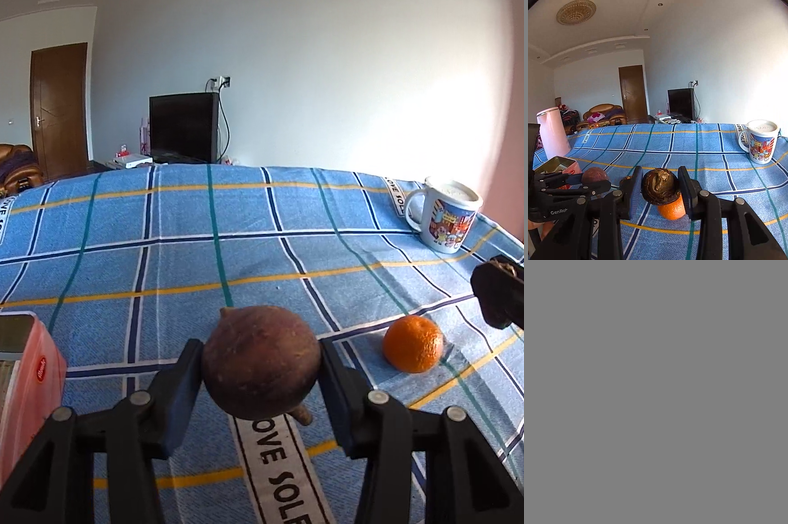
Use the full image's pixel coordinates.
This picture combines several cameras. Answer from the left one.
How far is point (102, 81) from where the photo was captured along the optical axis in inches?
100.15

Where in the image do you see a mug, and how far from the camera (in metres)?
(446, 220), 0.325 metres

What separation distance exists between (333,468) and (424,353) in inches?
3.89

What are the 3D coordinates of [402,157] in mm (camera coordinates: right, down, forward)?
(580, -440, 979)

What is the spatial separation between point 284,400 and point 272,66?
1534mm

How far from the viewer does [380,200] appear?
40.1 cm

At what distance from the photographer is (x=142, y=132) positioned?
1.998m

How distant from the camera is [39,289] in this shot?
0.207 metres

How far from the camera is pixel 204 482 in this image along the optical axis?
0.104 meters

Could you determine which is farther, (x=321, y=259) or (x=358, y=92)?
(x=358, y=92)

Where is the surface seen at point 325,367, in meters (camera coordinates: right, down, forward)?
(0.024, 0.039, 0.095)

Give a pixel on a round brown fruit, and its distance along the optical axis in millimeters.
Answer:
(262, 362), 88 millimeters

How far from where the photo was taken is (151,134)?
181.0cm

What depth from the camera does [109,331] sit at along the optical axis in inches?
7.11

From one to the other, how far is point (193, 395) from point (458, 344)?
0.230 m

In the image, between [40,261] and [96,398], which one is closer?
[96,398]

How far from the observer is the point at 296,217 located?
0.347 m

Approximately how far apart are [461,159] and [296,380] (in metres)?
1.137

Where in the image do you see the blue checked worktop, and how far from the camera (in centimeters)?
(178, 256), 27.2 centimeters

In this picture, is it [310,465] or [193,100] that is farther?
[193,100]
